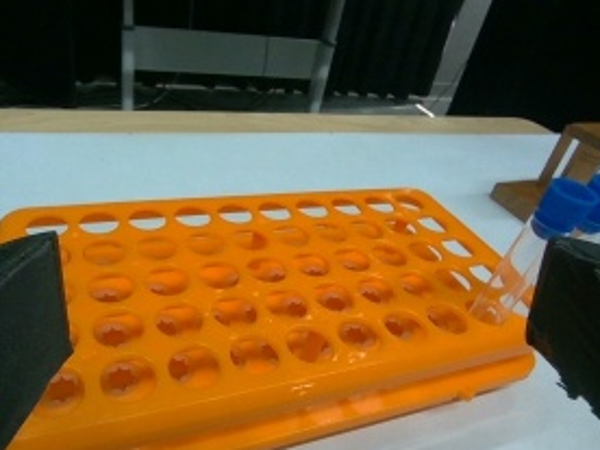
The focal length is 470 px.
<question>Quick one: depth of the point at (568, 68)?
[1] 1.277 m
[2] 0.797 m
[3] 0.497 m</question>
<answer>1</answer>
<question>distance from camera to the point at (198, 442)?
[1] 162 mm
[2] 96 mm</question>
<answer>1</answer>
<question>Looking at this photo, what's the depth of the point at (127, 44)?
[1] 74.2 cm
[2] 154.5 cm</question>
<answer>2</answer>
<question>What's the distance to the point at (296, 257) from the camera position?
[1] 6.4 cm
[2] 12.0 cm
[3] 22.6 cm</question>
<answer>3</answer>
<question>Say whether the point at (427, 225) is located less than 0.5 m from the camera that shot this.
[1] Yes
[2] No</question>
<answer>1</answer>
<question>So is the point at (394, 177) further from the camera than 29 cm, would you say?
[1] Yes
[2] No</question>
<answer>1</answer>
